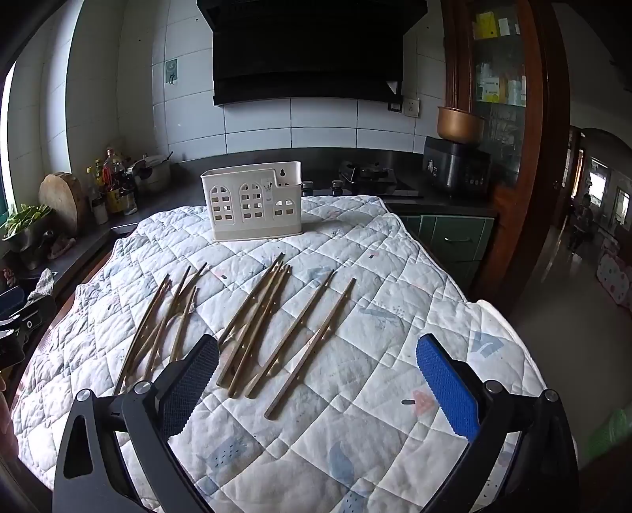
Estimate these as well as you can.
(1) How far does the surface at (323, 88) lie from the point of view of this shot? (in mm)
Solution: around 890 mm
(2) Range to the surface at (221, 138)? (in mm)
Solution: around 1030 mm
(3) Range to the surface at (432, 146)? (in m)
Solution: around 0.862 m
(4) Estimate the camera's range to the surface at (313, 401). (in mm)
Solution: around 210 mm
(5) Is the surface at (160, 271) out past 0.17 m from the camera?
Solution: yes
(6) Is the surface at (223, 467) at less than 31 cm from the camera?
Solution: yes
